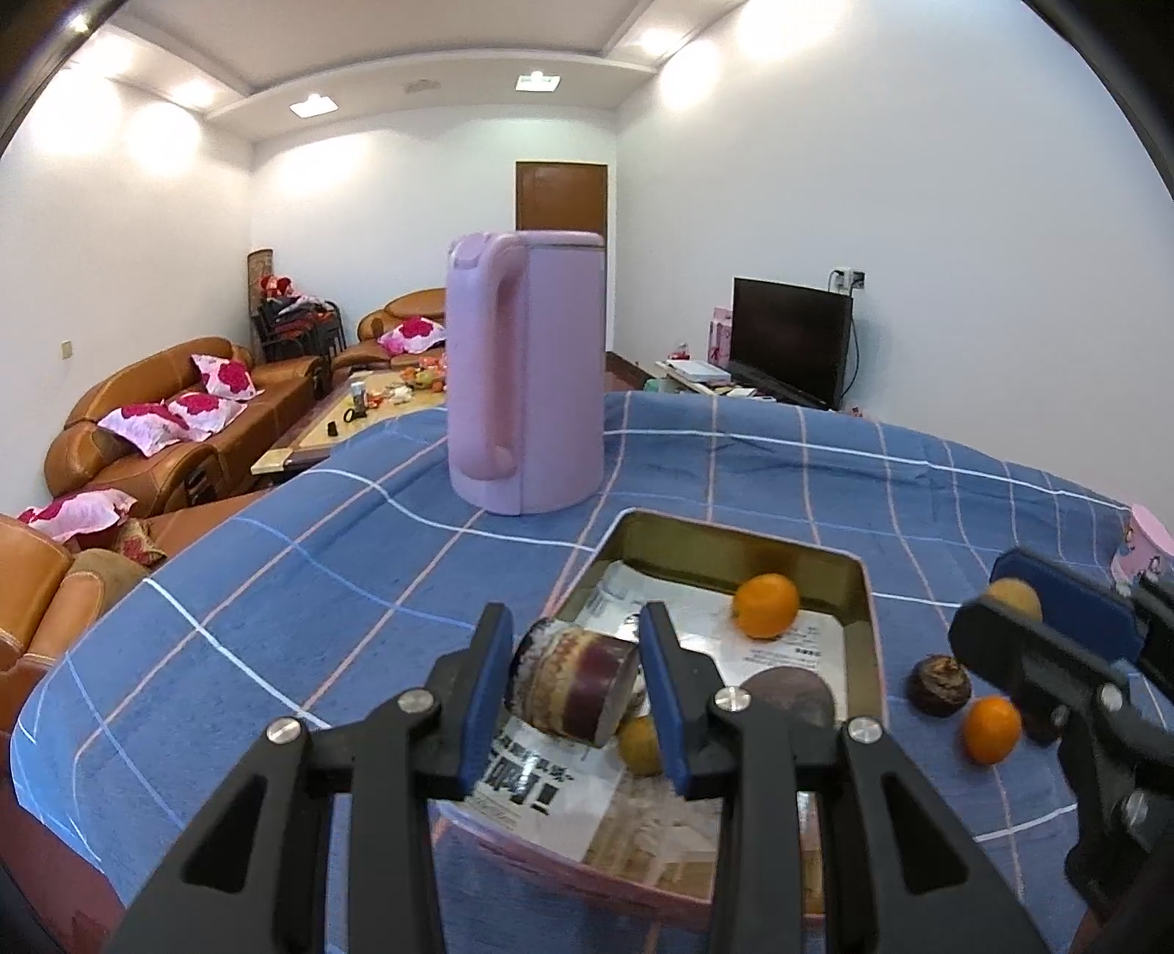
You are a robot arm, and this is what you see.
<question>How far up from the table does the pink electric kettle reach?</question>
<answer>19.7 centimeters</answer>
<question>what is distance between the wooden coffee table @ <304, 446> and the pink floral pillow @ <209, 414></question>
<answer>95.1 centimeters</answer>
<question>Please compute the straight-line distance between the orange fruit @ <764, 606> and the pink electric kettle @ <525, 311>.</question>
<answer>22.9 centimeters</answer>
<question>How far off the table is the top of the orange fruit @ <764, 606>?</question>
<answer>3.3 centimeters</answer>
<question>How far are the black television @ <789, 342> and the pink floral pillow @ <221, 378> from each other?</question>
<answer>302.0 centimeters</answer>
